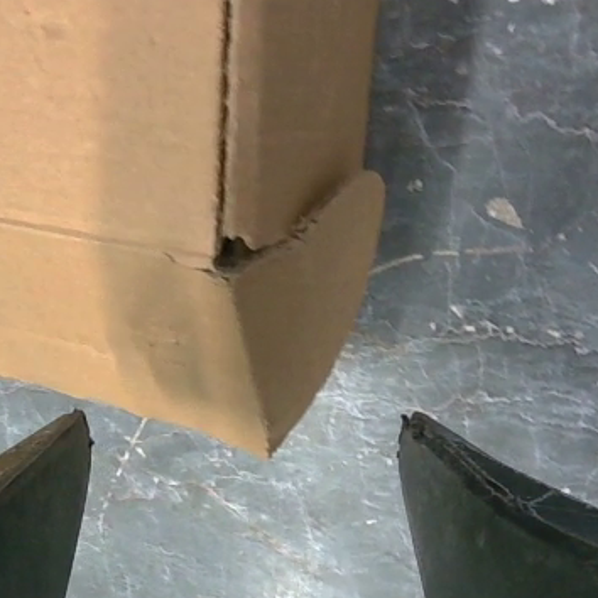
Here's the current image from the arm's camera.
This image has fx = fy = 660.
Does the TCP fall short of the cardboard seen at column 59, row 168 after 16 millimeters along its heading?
yes
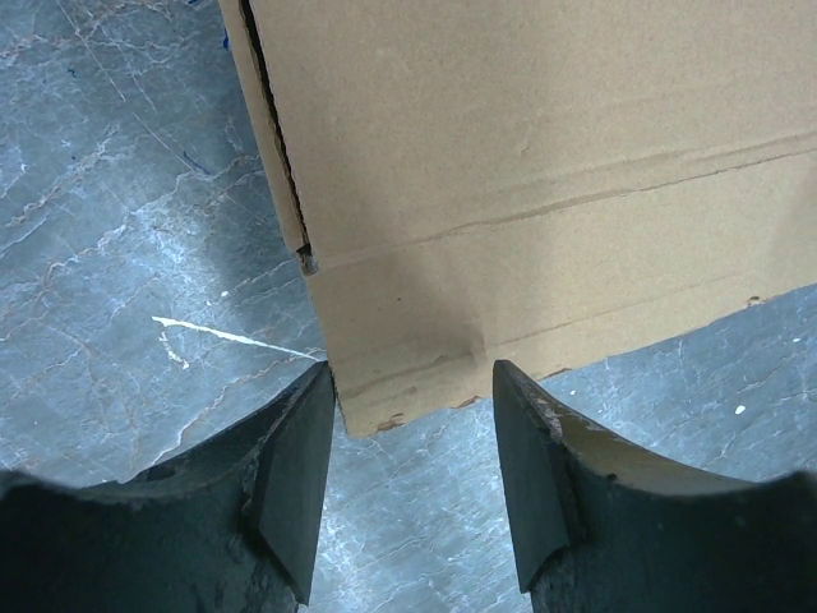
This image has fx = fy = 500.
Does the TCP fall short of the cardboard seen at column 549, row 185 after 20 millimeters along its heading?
yes
